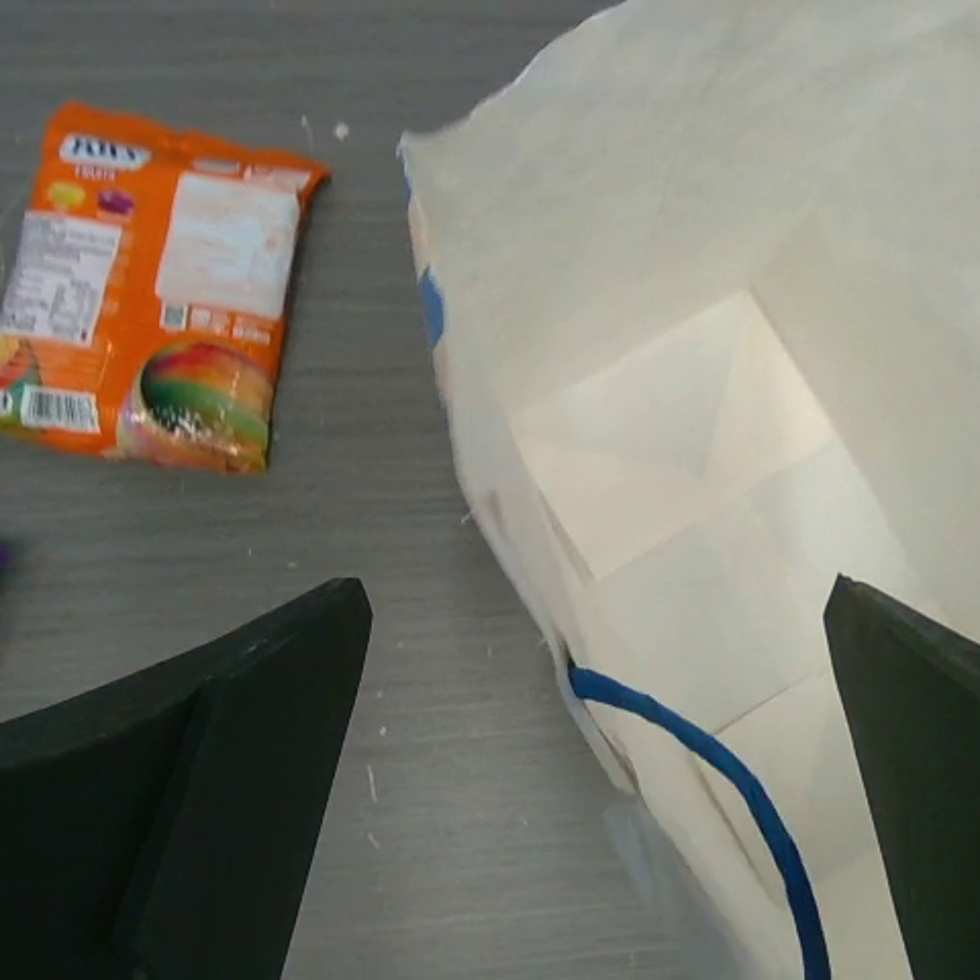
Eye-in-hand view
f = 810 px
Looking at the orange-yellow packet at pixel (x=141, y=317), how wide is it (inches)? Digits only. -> 5.0
